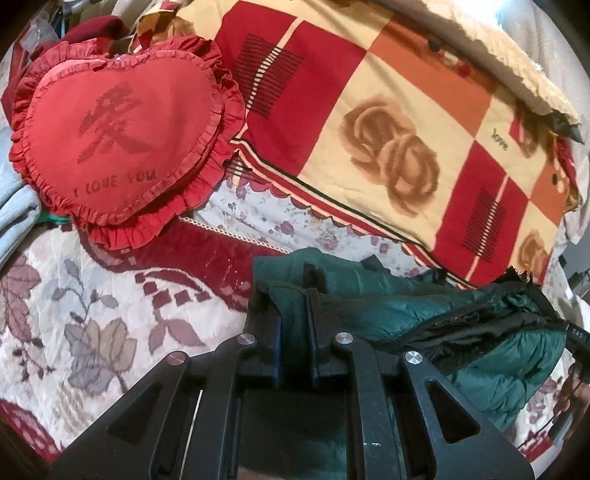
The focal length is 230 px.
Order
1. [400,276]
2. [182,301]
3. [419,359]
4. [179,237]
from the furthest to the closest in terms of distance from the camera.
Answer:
[400,276], [179,237], [182,301], [419,359]

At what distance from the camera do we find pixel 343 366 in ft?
0.221

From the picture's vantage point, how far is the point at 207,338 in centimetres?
24.5

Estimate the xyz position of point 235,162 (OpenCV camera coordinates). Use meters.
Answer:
(-0.091, -0.130, 0.347)

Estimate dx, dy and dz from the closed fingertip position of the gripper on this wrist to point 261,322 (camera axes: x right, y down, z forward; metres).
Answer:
(-0.013, -0.001, -0.039)

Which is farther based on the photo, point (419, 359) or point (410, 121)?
point (410, 121)

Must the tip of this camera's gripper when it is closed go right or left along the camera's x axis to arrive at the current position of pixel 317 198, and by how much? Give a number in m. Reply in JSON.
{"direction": "right", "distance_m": 0.039}

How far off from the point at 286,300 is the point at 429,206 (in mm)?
360

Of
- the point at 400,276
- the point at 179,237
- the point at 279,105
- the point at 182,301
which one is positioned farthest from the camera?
the point at 400,276

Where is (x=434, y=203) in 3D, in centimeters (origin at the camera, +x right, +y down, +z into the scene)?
(25.8, -7.0, 35.0)

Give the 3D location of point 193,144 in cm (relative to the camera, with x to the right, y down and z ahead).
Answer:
(-15.1, -14.9, 30.2)

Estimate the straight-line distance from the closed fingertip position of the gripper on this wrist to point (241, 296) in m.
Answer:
0.190

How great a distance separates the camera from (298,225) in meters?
0.370

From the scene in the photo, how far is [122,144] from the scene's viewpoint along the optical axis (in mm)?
230

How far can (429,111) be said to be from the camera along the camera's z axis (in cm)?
29.7

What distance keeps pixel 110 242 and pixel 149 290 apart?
106mm

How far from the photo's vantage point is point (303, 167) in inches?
13.28

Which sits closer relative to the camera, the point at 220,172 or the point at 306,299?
the point at 306,299

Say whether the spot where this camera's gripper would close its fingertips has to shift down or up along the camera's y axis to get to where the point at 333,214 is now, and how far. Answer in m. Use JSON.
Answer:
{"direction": "up", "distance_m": 0.079}

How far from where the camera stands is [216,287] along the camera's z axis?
31.1 cm

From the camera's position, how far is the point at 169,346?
226 mm

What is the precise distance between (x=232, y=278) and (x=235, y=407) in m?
0.285

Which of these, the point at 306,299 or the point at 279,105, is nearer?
the point at 306,299

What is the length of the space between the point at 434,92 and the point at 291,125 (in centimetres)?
26.9

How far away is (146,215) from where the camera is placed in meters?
0.305

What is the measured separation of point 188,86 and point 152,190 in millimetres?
175

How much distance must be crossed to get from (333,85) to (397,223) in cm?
25.2
